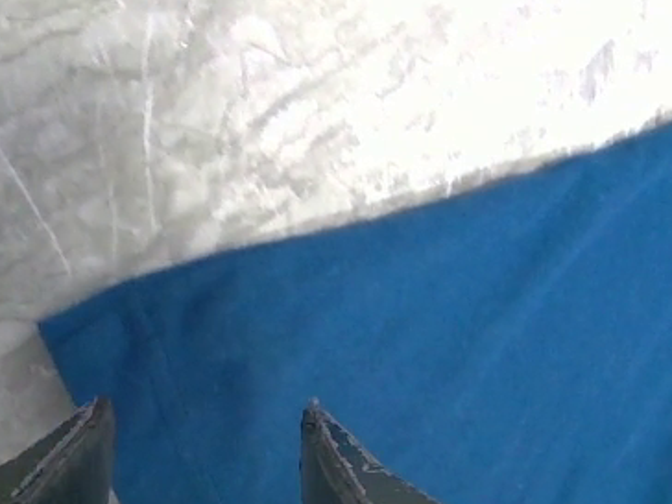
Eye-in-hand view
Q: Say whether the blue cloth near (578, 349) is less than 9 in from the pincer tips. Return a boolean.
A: True
